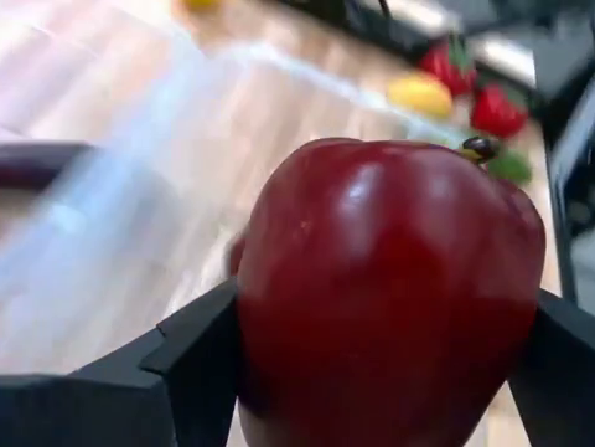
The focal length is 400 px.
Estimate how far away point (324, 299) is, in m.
0.070
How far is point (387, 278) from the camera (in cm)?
6.8
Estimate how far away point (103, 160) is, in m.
0.180
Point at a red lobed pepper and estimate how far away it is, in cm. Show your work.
Position in the image: (446, 63)
Endpoints: (432, 48), (472, 89)
Size in the image = sqrt((472 - 432)^2 + (89 - 48)^2) = 57 px
Real size: about 7.1 cm
Distance from the camera = focal length * real size / size in the image = 400 * 7.1 / 57 = 49.8 cm
